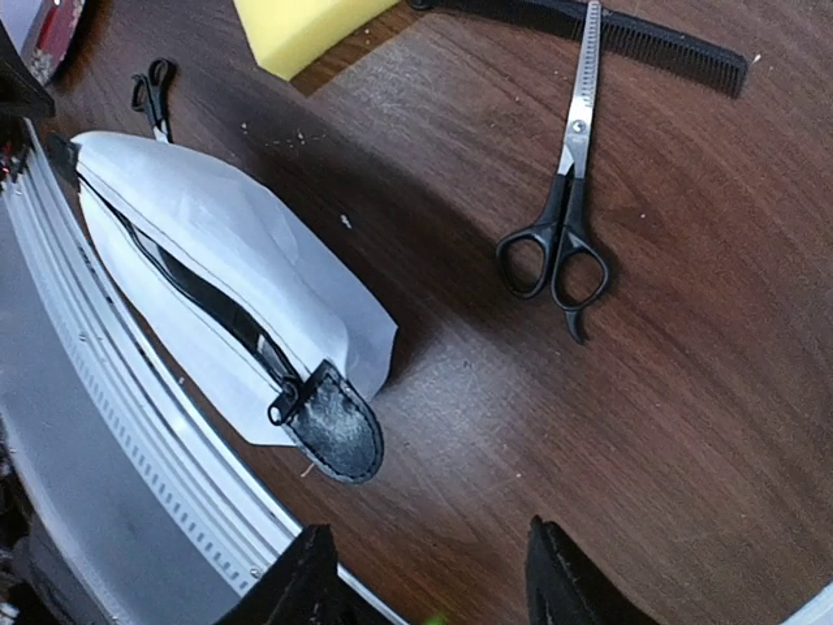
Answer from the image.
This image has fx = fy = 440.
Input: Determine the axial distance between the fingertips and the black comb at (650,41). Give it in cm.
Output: roughly 14.1 centimetres
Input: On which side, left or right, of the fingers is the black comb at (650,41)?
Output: right
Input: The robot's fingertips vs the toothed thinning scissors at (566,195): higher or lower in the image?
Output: lower
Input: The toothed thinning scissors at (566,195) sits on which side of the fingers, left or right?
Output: right
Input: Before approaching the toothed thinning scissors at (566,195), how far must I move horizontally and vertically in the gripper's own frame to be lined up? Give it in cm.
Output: right 6.3 centimetres, up 5.9 centimetres
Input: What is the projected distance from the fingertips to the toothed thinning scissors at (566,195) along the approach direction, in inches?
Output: roughly 5.1 inches
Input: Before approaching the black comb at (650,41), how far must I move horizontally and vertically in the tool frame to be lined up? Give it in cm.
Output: right 10.7 centimetres, up 13.9 centimetres
